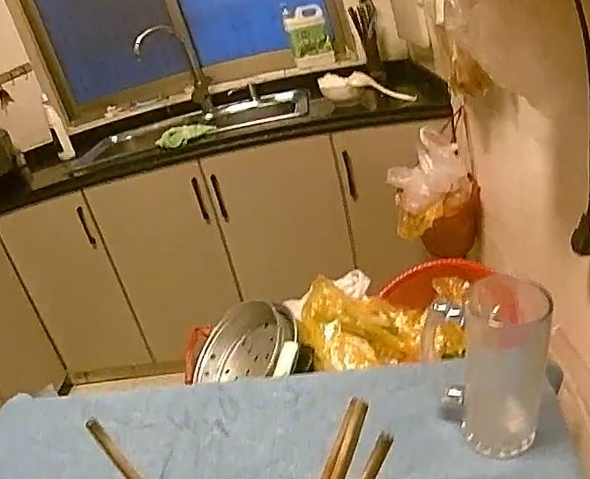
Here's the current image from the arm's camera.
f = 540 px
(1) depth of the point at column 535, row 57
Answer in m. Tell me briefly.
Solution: 0.55m or so.
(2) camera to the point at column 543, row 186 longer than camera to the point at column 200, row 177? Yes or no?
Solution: no
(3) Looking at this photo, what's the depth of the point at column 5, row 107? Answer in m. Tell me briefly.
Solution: Around 1.91m.
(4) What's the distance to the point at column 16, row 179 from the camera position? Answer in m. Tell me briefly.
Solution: Looks like 1.70m.
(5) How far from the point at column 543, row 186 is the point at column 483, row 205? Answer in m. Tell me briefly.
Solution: About 0.44m, straight-line.
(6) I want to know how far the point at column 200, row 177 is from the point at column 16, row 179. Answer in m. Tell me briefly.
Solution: About 0.72m apart.
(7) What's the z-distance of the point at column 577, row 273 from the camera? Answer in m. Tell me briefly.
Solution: It's about 0.71m away.
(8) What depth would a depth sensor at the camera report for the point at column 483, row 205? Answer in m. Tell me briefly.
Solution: The depth is 1.25m.
